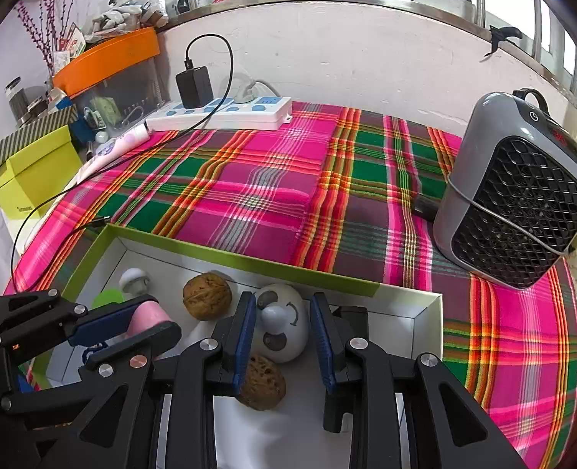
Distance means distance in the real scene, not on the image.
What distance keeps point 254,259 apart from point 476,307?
16.2cm

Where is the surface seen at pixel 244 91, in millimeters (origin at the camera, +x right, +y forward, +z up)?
(-63, 298, 211)

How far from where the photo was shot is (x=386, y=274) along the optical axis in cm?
15.3

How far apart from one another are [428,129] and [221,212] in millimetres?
335

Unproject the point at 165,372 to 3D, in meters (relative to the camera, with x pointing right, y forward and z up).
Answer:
(-0.041, 0.061, -0.046)

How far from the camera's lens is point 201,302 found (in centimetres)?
12.3

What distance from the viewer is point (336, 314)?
0.379ft

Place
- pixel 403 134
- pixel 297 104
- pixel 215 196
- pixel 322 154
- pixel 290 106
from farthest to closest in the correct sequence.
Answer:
pixel 297 104 → pixel 290 106 → pixel 403 134 → pixel 322 154 → pixel 215 196

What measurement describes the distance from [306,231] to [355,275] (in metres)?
0.051

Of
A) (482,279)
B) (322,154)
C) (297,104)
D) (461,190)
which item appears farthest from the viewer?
(297,104)

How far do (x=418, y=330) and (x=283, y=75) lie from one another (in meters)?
0.451

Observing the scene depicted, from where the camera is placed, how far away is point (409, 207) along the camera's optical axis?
0.637 feet

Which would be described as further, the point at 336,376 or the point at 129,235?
the point at 129,235

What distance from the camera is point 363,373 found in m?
0.063

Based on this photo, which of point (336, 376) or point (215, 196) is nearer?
point (336, 376)

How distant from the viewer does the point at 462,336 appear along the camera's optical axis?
0.382 feet

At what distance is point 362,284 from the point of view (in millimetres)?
114

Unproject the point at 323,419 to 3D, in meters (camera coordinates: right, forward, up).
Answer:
(0.019, 0.092, -0.094)

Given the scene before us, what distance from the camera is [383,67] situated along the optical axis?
306 millimetres

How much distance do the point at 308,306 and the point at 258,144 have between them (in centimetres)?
20.6

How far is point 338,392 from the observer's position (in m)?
0.064

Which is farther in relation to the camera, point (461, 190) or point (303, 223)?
point (303, 223)

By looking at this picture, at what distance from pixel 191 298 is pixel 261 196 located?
4.50 inches
